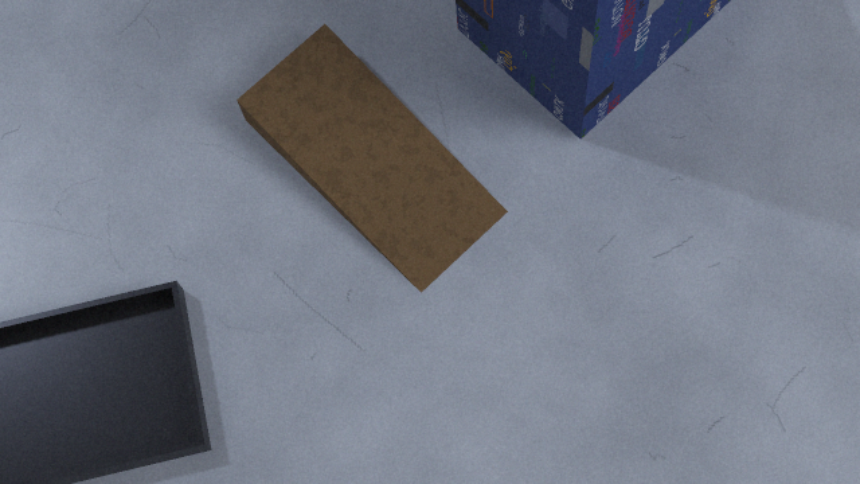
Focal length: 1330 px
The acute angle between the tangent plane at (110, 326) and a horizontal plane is 0 degrees.
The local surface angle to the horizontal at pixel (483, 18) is 90 degrees.
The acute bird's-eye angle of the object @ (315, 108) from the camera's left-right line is 46 degrees.
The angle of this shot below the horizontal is 70 degrees.
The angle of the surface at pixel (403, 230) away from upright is 79 degrees.
